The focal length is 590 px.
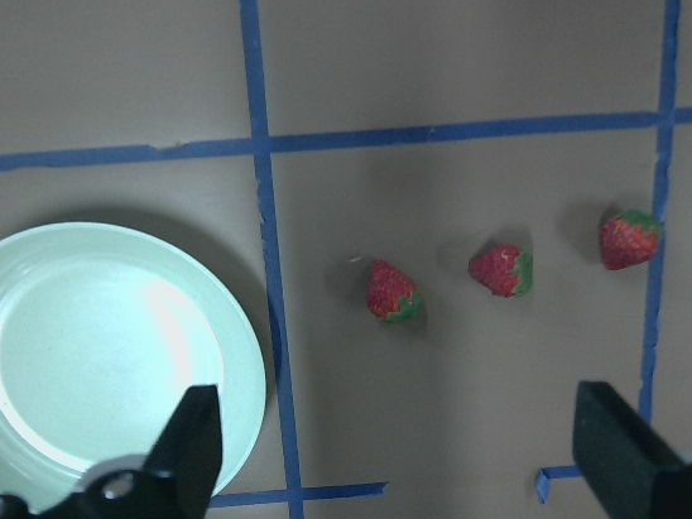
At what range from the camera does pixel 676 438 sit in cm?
40.4

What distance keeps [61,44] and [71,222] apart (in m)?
0.099

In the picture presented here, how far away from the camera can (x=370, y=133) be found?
1.137ft

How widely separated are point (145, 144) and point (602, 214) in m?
0.279

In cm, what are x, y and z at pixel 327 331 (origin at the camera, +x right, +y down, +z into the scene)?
(-1.2, 4.6, 37.7)

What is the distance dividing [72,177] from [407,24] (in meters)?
0.213

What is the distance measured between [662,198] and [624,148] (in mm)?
41

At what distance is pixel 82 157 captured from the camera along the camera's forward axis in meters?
0.345

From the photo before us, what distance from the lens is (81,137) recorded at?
34.3cm

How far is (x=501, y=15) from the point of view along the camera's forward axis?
13.07 inches

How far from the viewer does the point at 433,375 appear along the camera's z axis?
1.271ft

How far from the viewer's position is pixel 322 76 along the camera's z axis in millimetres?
338

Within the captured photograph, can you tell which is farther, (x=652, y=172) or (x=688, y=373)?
(x=688, y=373)

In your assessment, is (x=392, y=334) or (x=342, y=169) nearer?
(x=342, y=169)

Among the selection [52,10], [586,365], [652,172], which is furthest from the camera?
[586,365]

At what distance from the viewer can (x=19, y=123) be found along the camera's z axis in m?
0.339

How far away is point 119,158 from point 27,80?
65 millimetres

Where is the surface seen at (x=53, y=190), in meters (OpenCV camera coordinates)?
(-0.172, -0.041, 0.350)

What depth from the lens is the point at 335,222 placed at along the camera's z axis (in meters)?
0.360

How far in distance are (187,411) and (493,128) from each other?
273 mm

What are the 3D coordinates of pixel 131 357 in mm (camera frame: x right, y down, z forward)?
(-135, 62, 373)

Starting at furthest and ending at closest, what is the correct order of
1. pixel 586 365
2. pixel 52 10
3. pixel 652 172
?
pixel 586 365
pixel 652 172
pixel 52 10

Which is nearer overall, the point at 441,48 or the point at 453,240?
the point at 441,48
